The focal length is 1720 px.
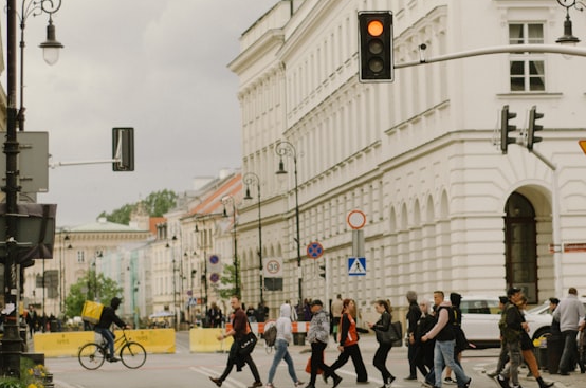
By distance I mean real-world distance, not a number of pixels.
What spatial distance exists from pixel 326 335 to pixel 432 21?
33.3 metres

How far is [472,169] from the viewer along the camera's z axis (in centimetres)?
6130

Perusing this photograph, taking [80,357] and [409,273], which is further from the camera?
[409,273]

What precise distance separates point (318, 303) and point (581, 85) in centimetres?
3097

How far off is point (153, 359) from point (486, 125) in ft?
50.2

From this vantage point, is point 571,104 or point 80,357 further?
point 571,104

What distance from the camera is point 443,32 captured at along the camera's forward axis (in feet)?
209

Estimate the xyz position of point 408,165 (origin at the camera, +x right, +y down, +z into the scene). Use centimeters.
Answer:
(473, -117, 7022)

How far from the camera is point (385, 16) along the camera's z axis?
2328 centimetres

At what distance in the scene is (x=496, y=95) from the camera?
2428 inches

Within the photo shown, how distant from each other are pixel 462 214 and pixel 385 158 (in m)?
15.0

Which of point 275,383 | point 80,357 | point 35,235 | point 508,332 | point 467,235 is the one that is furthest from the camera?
point 467,235

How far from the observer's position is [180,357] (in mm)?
56445

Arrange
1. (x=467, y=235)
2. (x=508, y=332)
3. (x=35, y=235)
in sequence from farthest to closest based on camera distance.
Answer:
(x=467, y=235), (x=508, y=332), (x=35, y=235)

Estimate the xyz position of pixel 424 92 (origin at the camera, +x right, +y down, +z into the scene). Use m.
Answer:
(5.20, -4.01, 67.92)

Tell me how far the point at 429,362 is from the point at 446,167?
29953mm

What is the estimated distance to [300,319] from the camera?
225 feet

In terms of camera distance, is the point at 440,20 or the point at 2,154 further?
the point at 440,20

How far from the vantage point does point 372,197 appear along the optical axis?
78.7 metres

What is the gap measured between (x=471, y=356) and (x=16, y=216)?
24953 millimetres

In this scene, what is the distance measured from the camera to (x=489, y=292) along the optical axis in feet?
199

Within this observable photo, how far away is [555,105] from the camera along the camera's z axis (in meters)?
62.3

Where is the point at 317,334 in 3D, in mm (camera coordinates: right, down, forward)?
(484, 2736, 33547)
